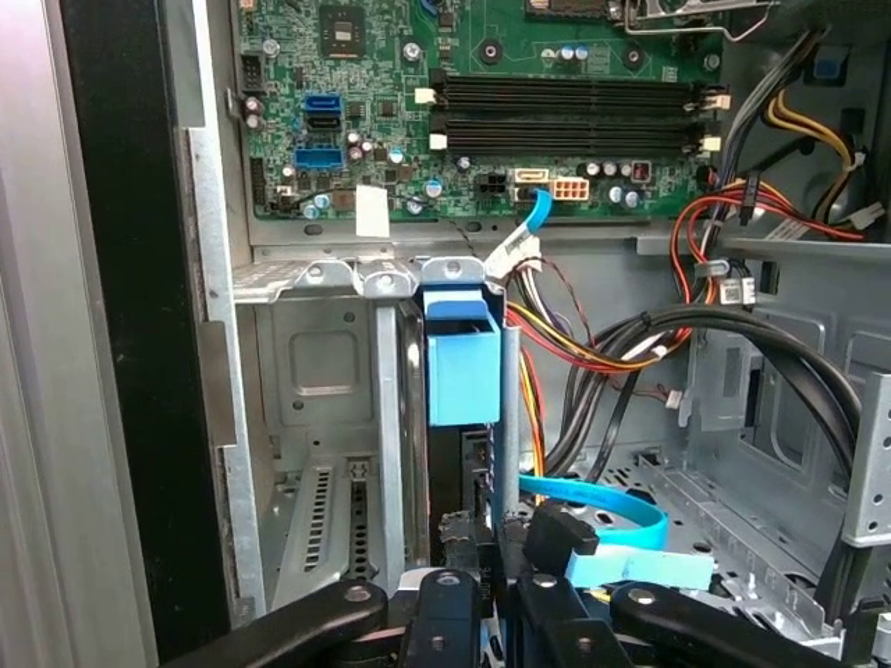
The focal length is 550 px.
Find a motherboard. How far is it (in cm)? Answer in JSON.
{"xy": [460, 105], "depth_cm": 27.3}
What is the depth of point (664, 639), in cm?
9.6
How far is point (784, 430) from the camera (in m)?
0.324
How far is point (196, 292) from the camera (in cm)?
13.0
